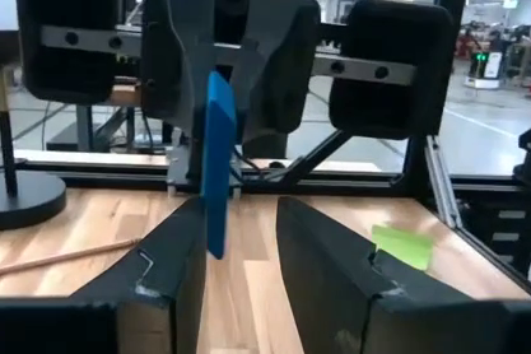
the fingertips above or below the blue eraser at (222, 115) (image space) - below
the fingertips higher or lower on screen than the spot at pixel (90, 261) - higher
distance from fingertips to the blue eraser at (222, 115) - 2.8 centimetres
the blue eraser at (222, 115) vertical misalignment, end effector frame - up by 2.5 centimetres
